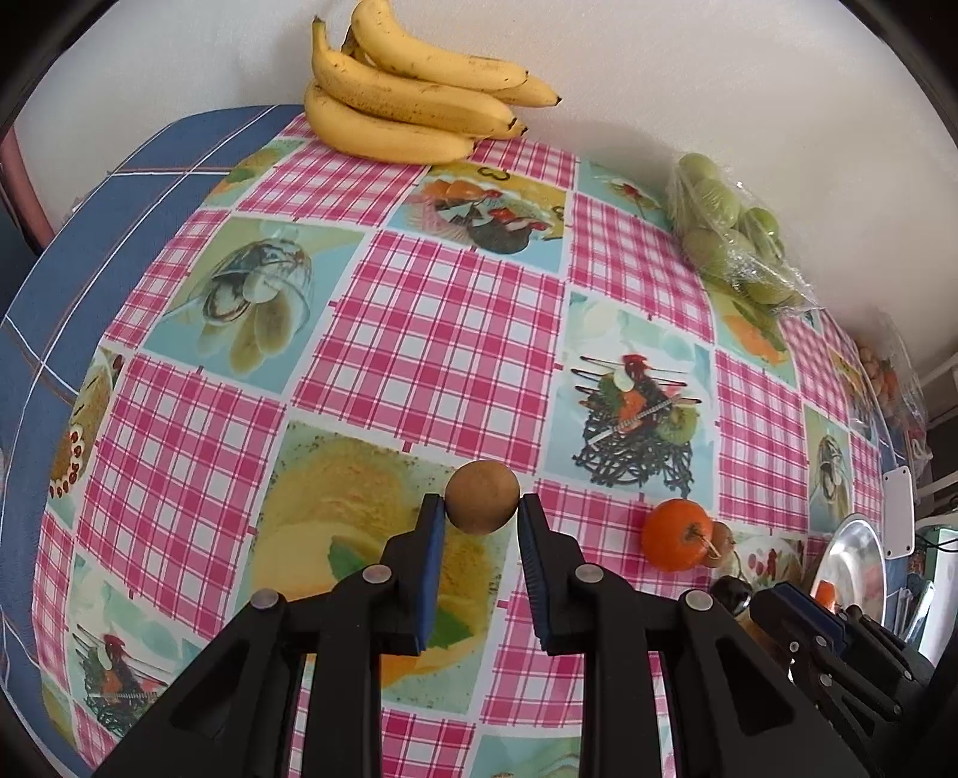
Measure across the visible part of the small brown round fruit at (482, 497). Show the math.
Real span ~ 2.6 cm
Endpoints: (482, 460), (482, 535)
Span in the image = 535 - 460 = 75 px
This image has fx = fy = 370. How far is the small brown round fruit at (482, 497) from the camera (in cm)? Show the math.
Depth = focal length * real span / span in the image = 370 * 2.6 / 75 = 12.8 cm
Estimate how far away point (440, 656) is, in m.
0.135
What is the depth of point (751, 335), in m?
0.248
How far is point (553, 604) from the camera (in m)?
0.069
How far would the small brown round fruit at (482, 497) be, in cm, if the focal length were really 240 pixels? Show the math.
Depth = focal length * real span / span in the image = 240 * 2.6 / 75 = 8.3 cm
